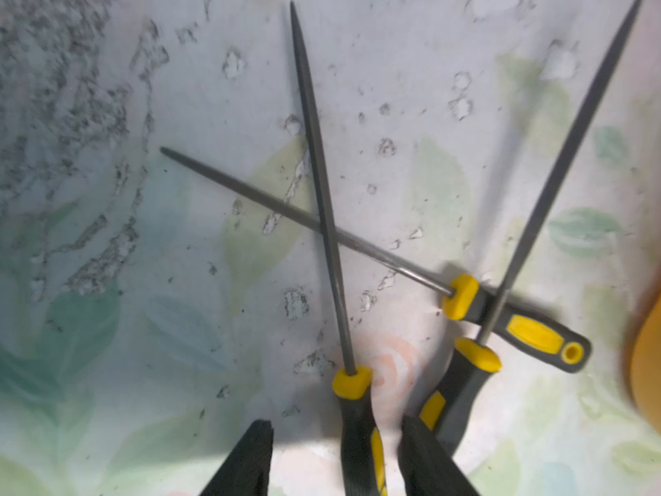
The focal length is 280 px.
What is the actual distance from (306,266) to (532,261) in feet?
0.301

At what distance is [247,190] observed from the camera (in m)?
0.097

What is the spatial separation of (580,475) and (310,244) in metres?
0.168

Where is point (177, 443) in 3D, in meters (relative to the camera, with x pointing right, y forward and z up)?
(-0.058, 0.105, -0.070)

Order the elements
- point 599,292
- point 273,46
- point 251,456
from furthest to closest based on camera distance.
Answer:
point 599,292 → point 273,46 → point 251,456

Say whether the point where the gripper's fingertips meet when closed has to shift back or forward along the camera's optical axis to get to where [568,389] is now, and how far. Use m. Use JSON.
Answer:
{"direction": "forward", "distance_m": 0.027}

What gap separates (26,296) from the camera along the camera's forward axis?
94 mm

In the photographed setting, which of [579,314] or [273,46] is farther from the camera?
[579,314]

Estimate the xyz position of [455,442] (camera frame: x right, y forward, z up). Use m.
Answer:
(0.048, 0.102, -0.070)

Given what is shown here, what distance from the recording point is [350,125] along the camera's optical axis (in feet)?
0.323

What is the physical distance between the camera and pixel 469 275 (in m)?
0.105

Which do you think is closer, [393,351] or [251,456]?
[251,456]

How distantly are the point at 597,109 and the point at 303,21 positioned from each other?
0.114 metres

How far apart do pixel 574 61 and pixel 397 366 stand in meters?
0.127

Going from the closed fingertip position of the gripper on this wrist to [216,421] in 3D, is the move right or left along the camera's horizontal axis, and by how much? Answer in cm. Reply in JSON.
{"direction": "left", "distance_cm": 4.6}

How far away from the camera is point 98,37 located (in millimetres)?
88

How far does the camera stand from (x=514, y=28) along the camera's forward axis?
0.100 meters

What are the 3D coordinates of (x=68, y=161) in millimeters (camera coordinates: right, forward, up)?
(-83, 91, 25)

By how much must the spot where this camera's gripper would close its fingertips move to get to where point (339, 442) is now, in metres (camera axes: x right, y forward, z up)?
(0.001, 0.018, -0.021)

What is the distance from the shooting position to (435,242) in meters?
0.106

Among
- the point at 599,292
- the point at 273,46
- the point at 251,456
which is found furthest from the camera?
the point at 599,292

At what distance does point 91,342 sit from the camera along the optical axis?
0.321 ft

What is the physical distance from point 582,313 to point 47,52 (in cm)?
21.2

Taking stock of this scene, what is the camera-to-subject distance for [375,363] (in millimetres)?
109

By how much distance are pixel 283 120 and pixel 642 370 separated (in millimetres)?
171

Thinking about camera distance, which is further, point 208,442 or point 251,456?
point 208,442

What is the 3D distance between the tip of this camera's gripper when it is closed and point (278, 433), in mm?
32
